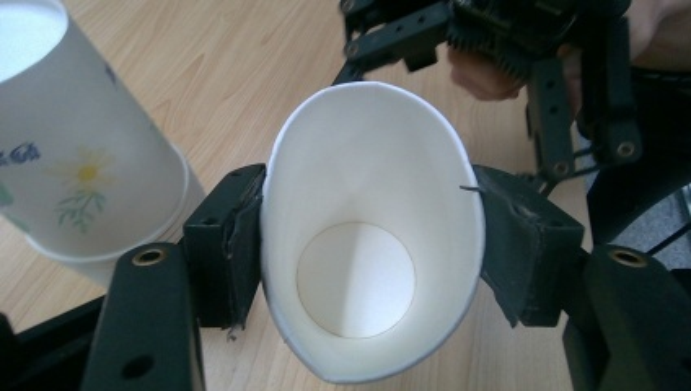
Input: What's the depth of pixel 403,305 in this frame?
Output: approx. 13.1 centimeters
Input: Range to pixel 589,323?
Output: approx. 6.8 centimeters
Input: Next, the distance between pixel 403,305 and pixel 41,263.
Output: approx. 26.0 centimeters
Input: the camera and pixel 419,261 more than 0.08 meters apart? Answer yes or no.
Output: yes
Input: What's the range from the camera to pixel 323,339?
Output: approx. 10.8 centimeters
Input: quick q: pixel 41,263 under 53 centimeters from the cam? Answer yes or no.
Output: yes
